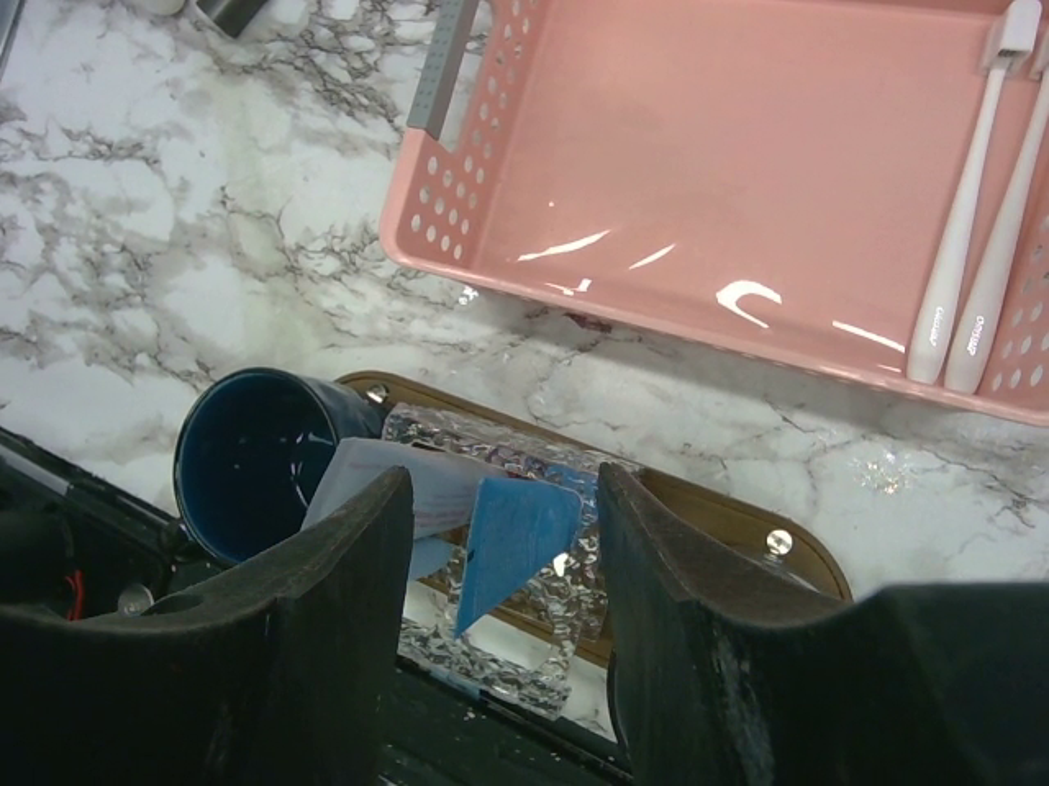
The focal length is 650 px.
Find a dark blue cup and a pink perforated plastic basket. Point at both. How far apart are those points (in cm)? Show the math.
Dark blue cup: pixel (264, 429), depth ≈ 33.0 cm
Pink perforated plastic basket: pixel (723, 172), depth ≈ 34.0 cm
Difference in the image plane ≈ 27.6 cm
Depth difference = 34.0 - 33.0 = 1.0 cm
Distance = √(difference in the image plane² + depth difference²) = √(27.6² + 1.0²) = 27.6 cm
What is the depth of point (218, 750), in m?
0.06
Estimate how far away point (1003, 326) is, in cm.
29.0
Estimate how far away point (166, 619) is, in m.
0.06
